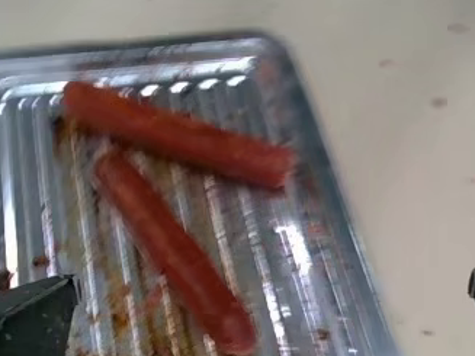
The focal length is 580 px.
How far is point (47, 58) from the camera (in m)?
0.230
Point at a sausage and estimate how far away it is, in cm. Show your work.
Location: (182, 138)
Edge pixels: (64, 99), (289, 173)
Size in the image = √((289 − 64)² + (173 − 99)²) = 237 px
True size ≈ 9.0 cm
Distance = focal length × true size / size in the image = 580 × 9.0 / 237 = 22.0 cm
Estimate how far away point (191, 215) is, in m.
0.212
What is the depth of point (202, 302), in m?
0.189
